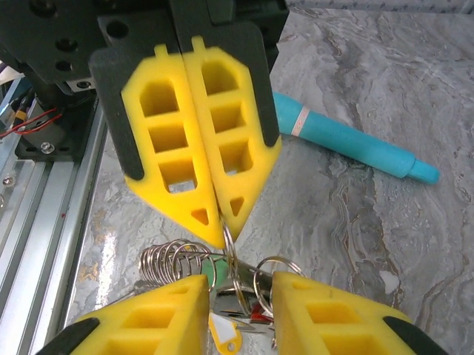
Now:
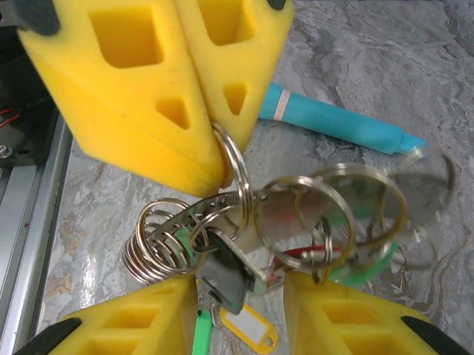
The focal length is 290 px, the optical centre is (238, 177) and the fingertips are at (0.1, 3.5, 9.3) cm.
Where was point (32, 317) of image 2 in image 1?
[64, 297]
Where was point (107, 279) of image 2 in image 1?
[129, 272]
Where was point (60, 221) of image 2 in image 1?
[91, 215]
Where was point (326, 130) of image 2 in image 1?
[340, 149]
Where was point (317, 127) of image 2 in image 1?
[332, 146]
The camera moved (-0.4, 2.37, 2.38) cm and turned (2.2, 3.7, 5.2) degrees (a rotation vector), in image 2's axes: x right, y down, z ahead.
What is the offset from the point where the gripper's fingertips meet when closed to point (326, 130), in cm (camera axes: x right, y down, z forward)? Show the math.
Match in image 1: (340, 149)
Lens distortion: small
Without the rotation = (340, 149) rotated by (-2.2, -3.7, -5.2) degrees = (317, 153)
Disparity in y = 153 - 130 = 23 px
Pixels from centre = 153 - 177 = -24 px
Depth = (focal length * move down - pixels from centre * move ahead) / disparity = (290 * 2.37 - (-24) * 2.38) / 23 = (687.3 - (-57.12)) / 23 = 744.42 / 23 = 32.4 cm
Right of the camera = (x - centre x) * depth / focal length = (326 - 238) * 32.4 / 290 = 9.8 cm
Down from the camera = (y - centre y) * depth / focal length = (130 - 177) * 32.4 / 290 = -5.3 cm
From the fingertips = (right, down, depth) - fingertips = (9.8, -5.3, 32.4) - (0.1, 3.5, 9.3) = (9.7, -8.8, 23.1) cm
Between the fingers? no
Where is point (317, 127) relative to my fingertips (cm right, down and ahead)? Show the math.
Match in image 1: (332, 146)
Lens distortion: small
Without the rotation = (332, 146) rotated by (-2.2, -3.7, -5.2) degrees = (309, 150)
Disparity in y = 150 - 127 = 23 px
Pixels from centre = 150 - 177 = -27 px
Depth = (focal length * move down - pixels from centre * move ahead) / disparity = (290 * 2.37 - (-27) * 2.38) / 23 = (687.3 - (-64.26)) / 23 = 751.56 / 23 = 32.7 cm
Right of the camera = (x - centre x) * depth / focal length = (317 - 238) * 32.7 / 290 = 8.9 cm
Down from the camera = (y - centre y) * depth / focal length = (127 - 177) * 32.7 / 290 = -5.6 cm
From the fingertips = (right, down, depth) - fingertips = (8.9, -5.6, 32.7) - (0.1, 3.5, 9.3) = (8.8, -9.1, 23.4) cm
Between the fingers? no
